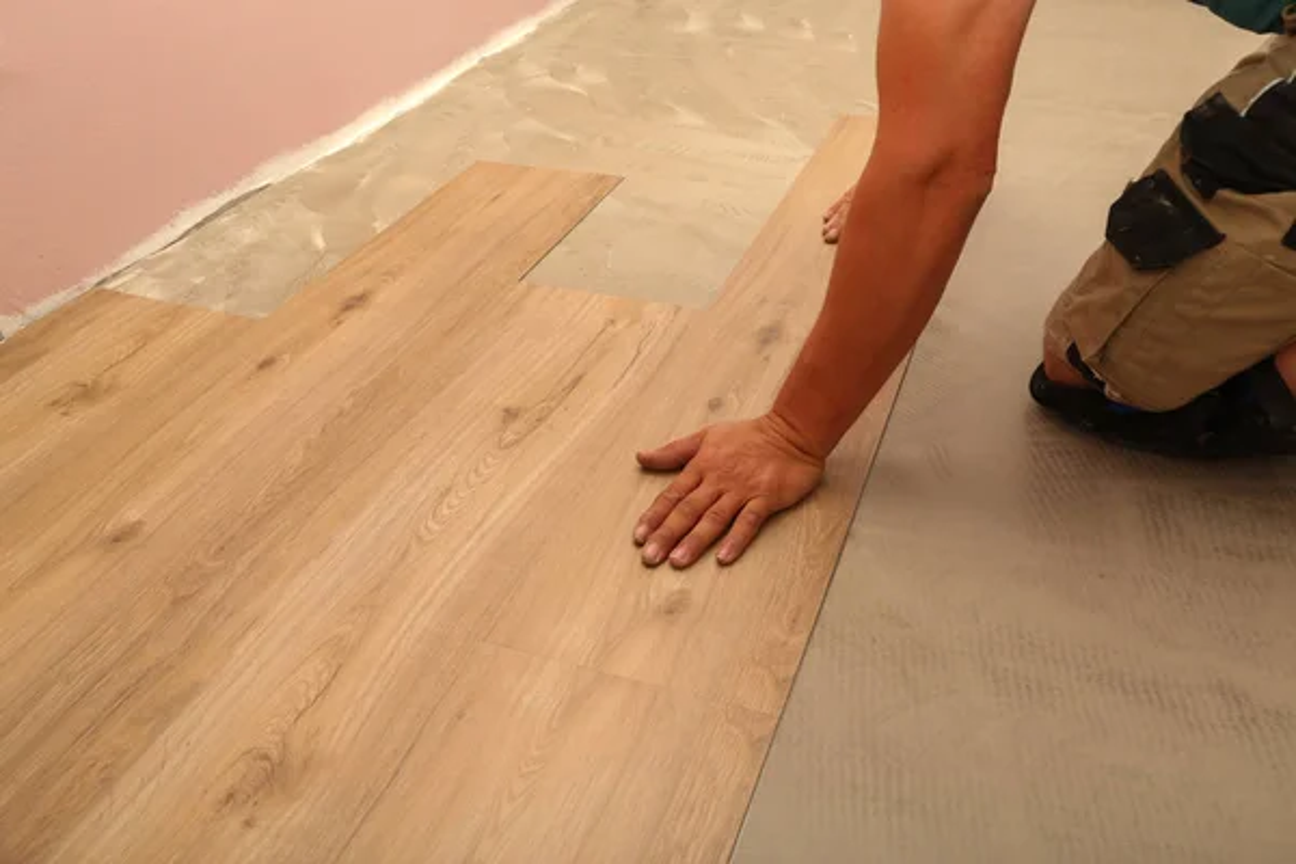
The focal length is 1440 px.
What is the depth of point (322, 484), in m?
1.620
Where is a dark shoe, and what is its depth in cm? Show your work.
Position in the image: (1135, 422)
Edge pixels: (1031, 394), (1219, 439)
Size in the image = sqrt((1219 - 1031)^2 + (439 - 394)^2) = 193 px
Physical size: about 21.5 cm
Depth = focal length * physical size / size in the image = 1440 * 21.5 / 193 = 160.4 cm
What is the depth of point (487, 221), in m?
2.169
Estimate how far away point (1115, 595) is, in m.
1.446
